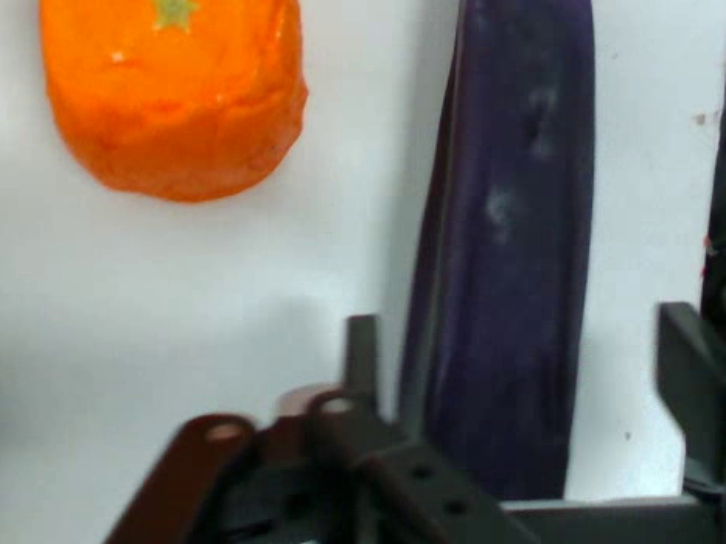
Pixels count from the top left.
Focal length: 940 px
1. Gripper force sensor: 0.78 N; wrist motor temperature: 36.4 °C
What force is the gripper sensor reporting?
0.78 N
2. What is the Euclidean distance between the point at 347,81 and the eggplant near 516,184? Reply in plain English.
Around 53 mm.
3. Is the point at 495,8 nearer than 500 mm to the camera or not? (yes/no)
Yes.
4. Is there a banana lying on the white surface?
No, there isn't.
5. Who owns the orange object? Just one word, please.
Unknown
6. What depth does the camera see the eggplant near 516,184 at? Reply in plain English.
213 mm.
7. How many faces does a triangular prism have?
A triangular prism has five faces.
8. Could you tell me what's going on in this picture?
A dark gripper reaches over a white surface holding a long, dark purple eggplant-like object and a rounded orange object with a green star-shaped mark on top.
